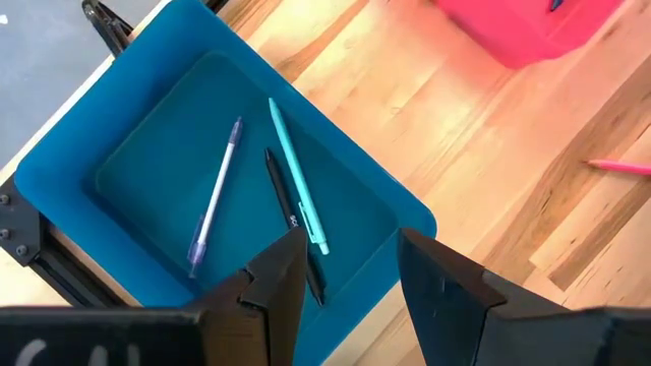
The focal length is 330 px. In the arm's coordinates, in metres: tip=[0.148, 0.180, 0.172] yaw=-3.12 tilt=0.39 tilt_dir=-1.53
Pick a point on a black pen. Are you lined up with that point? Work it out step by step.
Black pen: pixel (288, 215)
Where the gripper would land: (341, 216)
Gap right in the picture ≈ -0.047 m
Gap up in the picture ≈ 0.001 m
Picture right, in the arm's axes = (cos(yaw), sin(yaw)) = (cos(-3.12), sin(-3.12)) = (-1.000, -0.022)
Picture up, in the arm's axes = (-sin(yaw), cos(yaw)) = (0.022, -1.000)
Move = gap right · picture right + gap up · picture up = -0.047 · (-1.000, -0.022) + 0.001 · (0.022, -1.000) = (0.047, 0.000) m
Goal = tip + move = (0.148, 0.180) + (0.047, 0.000) = (0.195, 0.180) m
Length of the move = √(0.047² + 0.000²) = 0.047 m
Lined up (within 0.02 m)? 0.047 ≥ 0.02, so no
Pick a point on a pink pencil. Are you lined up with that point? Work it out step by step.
Pink pencil: pixel (615, 167)
Where the gripper would land: (341, 216)
Gap right in the picture ≈ 0.253 m
Gap up in the picture ≈ 0.045 m
Picture right, in the arm's axes = (cos(yaw), sin(yaw)) = (cos(-3.12), sin(-3.12)) = (-1.000, -0.022)
Picture up, in the arm's axes = (-sin(yaw), cos(yaw)) = (0.022, -1.000)
Move = gap right · picture right + gap up · picture up = 0.253 · (-1.000, -0.022) + 0.045 · (0.022, -1.000) = (-0.252, -0.051) m
Goal = tip + move = (0.148, 0.180) + (-0.252, -0.051) = (-0.104, 0.129) m
Length of the move = √((-0.252)² + (-0.051)²) = 0.257 m
Lined up (within 0.02 m)? 0.257 ≥ 0.02, so no
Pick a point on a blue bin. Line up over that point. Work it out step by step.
Blue bin: pixel (116, 174)
Where the gripper would land: (341, 216)
Gap right in the picture ≈ -0.204 m
Gap up in the picture ≈ 0.037 m
Picture right, in the arm's axes = (cos(yaw), sin(yaw)) = (cos(-3.12), sin(-3.12)) = (-1.000, -0.022)
Picture up, in the arm's axes = (-sin(yaw), cos(yaw)) = (0.022, -1.000)
Move = gap right · picture right + gap up · picture up = -0.204 · (-1.000, -0.022) + 0.037 · (0.022, -1.000) = (0.205, -0.033) m
Goal = tip + move = (0.148, 0.180) + (0.205, -0.033) = (0.353, 0.147) m
Length of the move = √(0.205² + (-0.033)²) = 0.208 m
Lined up before moving (within 0.02 m)? 0.208 ≥ 0.02, so no
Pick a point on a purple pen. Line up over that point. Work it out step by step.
Purple pen: pixel (199, 240)
Where the gripper would land: (341, 216)
Gap right in the picture ≈ -0.125 m
Gap up in the picture ≈ -0.021 m
Picture right, in the arm's axes = (cos(yaw), sin(yaw)) = (cos(-3.12), sin(-3.12)) = (-1.000, -0.022)
Picture up, in the arm's axes = (-sin(yaw), cos(yaw)) = (0.022, -1.000)
Move = gap right · picture right + gap up · picture up = -0.125 · (-1.000, -0.022) + (-0.021) · (0.022, -1.000) = (0.125, 0.024) m
Goal = tip + move = (0.148, 0.180) + (0.125, 0.024) = (0.273, 0.204) m
Length of the move = √(0.125² + 0.024²) = 0.127 m
Lined up before moving (within 0.02 m)? 0.127 ≥ 0.02, so no
